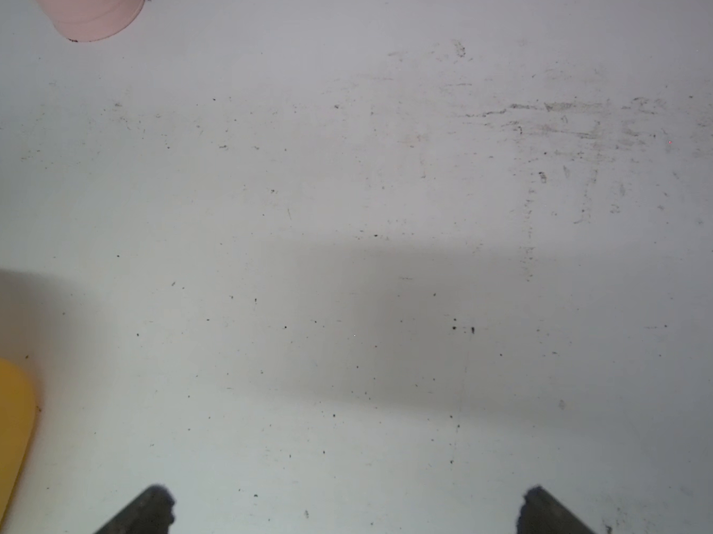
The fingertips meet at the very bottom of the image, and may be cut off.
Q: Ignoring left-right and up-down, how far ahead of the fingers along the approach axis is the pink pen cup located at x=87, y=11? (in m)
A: Something like 0.325 meters.
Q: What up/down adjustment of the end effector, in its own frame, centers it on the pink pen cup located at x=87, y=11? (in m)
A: The gripper should go 0.163 meters up.
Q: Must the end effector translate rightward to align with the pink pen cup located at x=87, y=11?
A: Nope.
